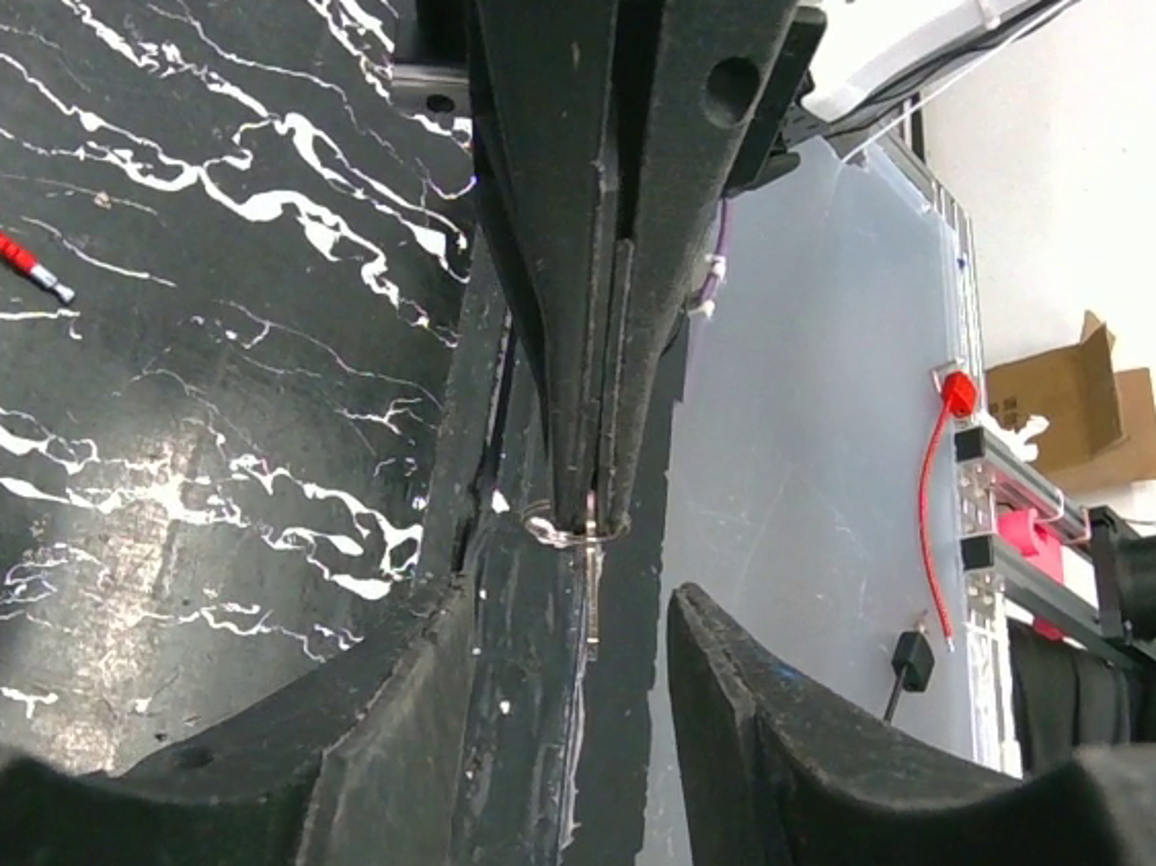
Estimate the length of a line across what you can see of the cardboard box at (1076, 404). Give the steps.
Real span ≈ 36.3 cm
Endpoints: (1046, 351), (1123, 485)
Span in the image = √((1123 − 1046)² + (485 − 351)²) = 155 px
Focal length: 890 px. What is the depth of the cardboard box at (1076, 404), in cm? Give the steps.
Distance from the camera = focal length × real span ÷ span in the image = 890 × 36.3 ÷ 155 = 208.4 cm
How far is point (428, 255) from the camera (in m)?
0.437
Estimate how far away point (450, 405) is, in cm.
42.6
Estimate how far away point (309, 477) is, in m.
0.366
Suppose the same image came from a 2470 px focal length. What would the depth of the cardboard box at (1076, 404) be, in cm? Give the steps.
Distance from the camera = focal length × real span ÷ span in the image = 2470 × 36.3 ÷ 155 = 578.5 cm
